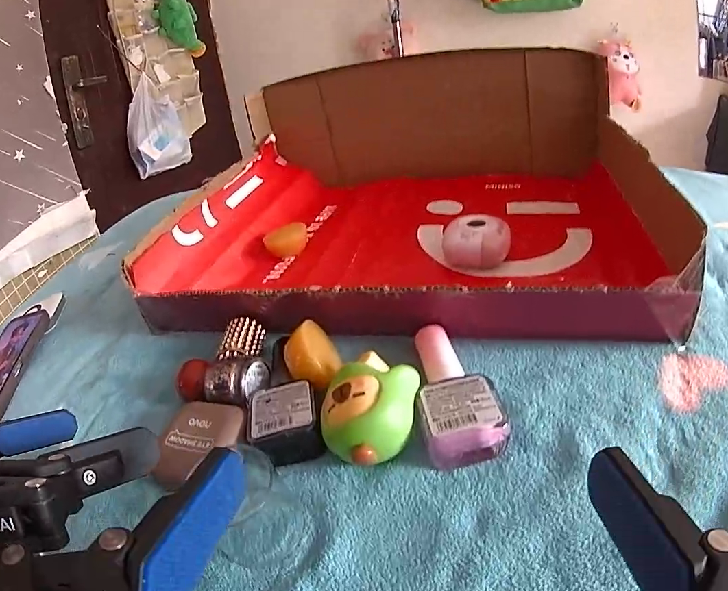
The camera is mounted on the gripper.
(1) how much deeper in the frame is the cardboard box @ (x=399, y=311) than the green toy @ (x=369, y=404)
Solution: 5.7 cm
(2) Tell me the distance from the camera to pixel (x=305, y=270).
Solution: 31.6 cm
(3) Depth estimate for pixel (x=345, y=277), please.
Solution: 29.6 cm
(4) depth of the grey eye-shadow case @ (x=201, y=436)
Solution: 17.8 cm
(5) farther from camera: the pink nail-polish bottle @ (x=458, y=404) or the pink round case @ (x=475, y=240)?
Solution: The pink round case
